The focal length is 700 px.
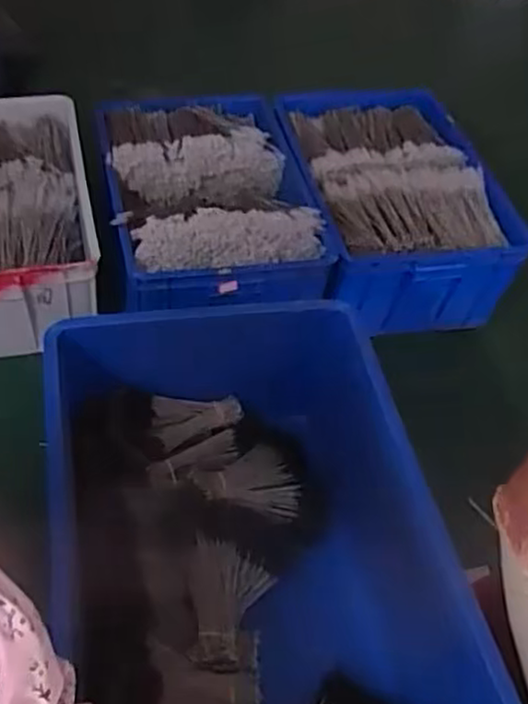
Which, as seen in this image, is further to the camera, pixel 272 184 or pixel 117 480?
pixel 272 184

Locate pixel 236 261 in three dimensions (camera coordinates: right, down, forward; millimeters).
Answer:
(-56, -173, 1347)

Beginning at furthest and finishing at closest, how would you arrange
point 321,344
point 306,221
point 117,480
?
point 306,221, point 321,344, point 117,480

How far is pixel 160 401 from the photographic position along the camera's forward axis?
968 millimetres

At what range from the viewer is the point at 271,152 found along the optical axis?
62.07 inches

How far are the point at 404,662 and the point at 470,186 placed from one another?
1.09m

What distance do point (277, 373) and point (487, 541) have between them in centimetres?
58.2

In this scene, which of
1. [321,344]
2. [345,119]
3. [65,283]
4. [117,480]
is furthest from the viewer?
[345,119]

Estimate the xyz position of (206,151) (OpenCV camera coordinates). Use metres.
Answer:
(-0.126, -0.429, 1.517)

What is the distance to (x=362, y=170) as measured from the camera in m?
1.62

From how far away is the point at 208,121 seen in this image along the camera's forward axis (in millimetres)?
1647

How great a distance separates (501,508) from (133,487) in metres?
0.44

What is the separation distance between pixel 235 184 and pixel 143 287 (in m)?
0.39

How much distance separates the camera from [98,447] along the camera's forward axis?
896 mm

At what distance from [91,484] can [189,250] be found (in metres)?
0.58

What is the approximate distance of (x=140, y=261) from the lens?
1.30 m

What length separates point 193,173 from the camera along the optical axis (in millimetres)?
1536

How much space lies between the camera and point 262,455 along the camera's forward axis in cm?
101.7

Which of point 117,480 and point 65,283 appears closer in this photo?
point 117,480

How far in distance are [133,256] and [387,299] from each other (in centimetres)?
53.5

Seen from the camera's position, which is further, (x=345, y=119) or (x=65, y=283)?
(x=345, y=119)

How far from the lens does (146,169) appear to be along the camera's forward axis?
1.50m

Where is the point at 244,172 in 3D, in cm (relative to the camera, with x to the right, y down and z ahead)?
(-4.7, -39.1, 155.3)
